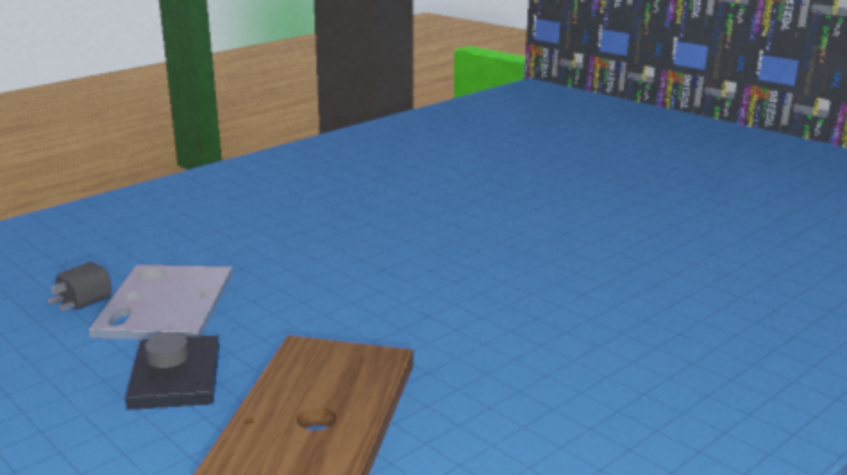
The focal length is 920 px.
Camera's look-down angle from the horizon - 24°
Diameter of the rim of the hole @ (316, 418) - 0.03 m
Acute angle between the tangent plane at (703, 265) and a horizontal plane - 0°
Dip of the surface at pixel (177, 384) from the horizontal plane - 1°
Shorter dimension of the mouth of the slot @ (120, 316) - 0.02 m
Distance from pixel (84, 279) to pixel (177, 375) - 0.20 m
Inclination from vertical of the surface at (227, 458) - 90°
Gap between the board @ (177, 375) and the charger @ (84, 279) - 0.11 m
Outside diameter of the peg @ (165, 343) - 0.04 m
